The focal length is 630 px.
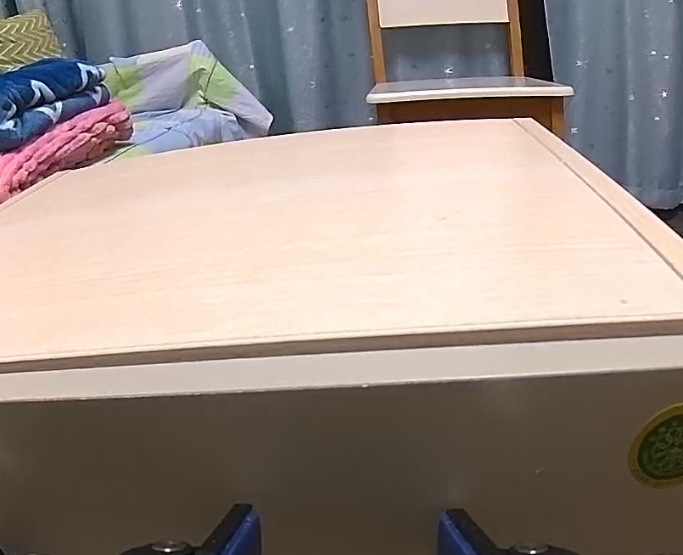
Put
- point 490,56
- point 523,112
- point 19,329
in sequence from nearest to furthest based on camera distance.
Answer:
point 19,329
point 523,112
point 490,56

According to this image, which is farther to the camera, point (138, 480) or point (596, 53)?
point (596, 53)

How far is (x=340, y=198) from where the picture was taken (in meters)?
0.258

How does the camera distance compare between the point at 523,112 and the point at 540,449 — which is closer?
the point at 540,449

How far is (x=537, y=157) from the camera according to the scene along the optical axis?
298mm

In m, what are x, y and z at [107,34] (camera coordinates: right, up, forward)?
(-0.599, 0.643, 1.478)

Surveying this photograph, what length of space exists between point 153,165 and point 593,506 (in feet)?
1.189

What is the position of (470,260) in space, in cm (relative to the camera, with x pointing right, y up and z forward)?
(3.8, 0.5, 18.3)

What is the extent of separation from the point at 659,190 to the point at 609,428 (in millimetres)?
1598

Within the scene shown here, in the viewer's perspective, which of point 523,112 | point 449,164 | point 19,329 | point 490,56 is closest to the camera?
point 19,329

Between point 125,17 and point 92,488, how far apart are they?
1587mm

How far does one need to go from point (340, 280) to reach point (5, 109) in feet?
2.368

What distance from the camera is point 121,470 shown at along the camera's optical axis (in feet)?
0.475

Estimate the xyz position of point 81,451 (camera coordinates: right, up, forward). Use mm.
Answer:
(-65, -42, 144)

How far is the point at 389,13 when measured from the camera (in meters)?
1.401

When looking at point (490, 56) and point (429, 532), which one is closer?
point (429, 532)

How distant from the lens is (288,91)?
1.523 metres

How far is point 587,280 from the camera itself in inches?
6.46

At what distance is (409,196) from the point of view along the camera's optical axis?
25.1cm

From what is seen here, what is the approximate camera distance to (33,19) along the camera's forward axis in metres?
1.243

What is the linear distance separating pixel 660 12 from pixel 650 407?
1566 millimetres

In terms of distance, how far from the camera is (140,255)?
8.80 inches

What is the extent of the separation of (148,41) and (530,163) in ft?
4.712
